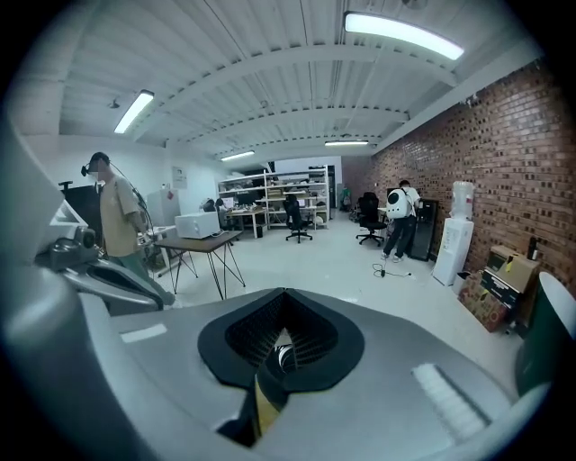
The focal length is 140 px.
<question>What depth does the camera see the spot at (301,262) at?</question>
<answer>7.4 ft</answer>
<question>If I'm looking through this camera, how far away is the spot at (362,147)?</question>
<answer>12.4 ft</answer>
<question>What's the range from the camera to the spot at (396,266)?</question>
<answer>5.8 ft</answer>
